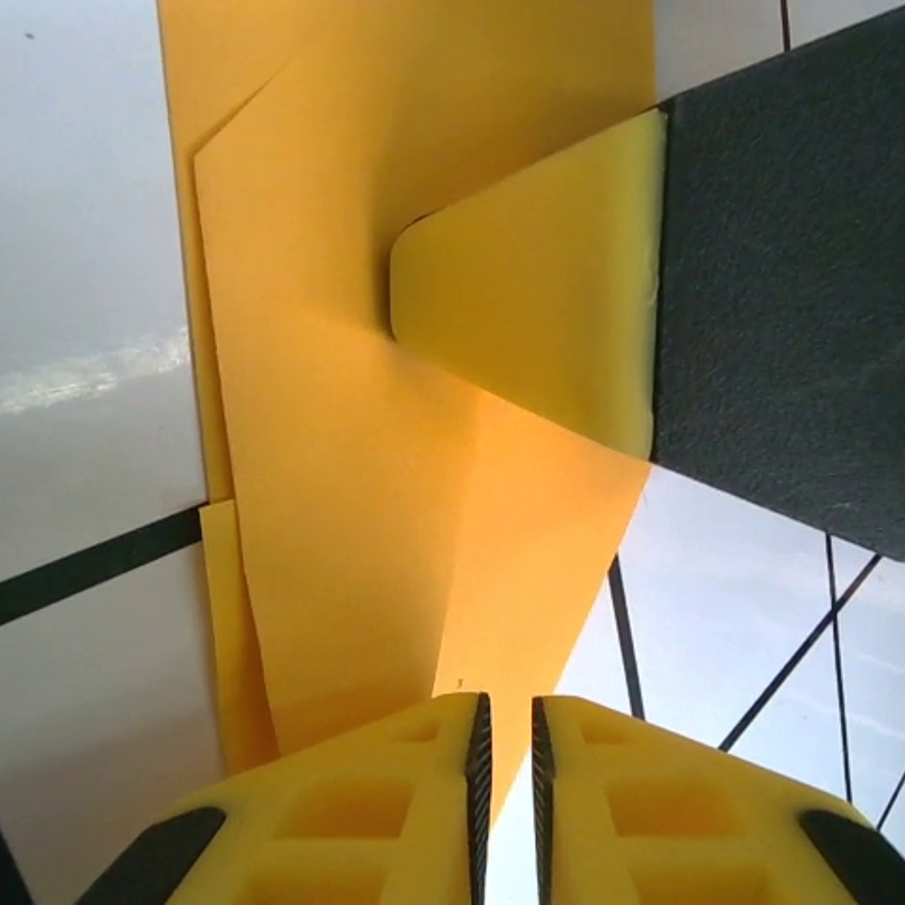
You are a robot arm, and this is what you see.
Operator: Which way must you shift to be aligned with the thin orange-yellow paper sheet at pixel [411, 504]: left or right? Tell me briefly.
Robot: Left, that's it.
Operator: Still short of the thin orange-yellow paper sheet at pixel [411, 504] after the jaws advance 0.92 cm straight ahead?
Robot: yes
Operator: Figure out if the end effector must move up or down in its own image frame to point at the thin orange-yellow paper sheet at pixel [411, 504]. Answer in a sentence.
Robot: That's a move up.
